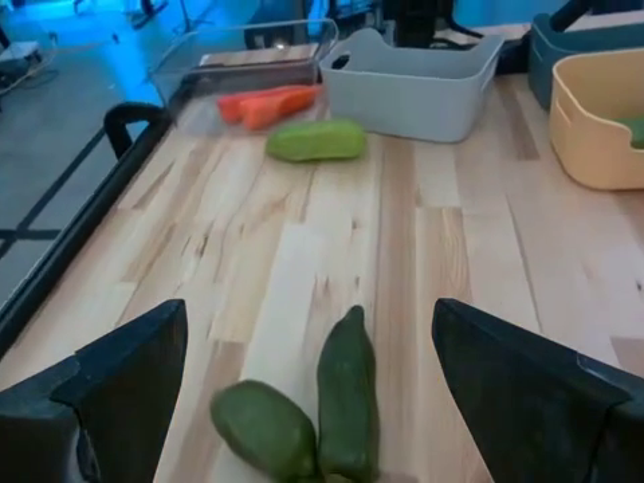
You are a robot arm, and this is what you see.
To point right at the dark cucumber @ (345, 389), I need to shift thirty-nine millimetres to the right and one hundred thirty millimetres down.
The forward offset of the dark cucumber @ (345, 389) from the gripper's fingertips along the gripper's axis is one hundred thirty-eight millimetres.
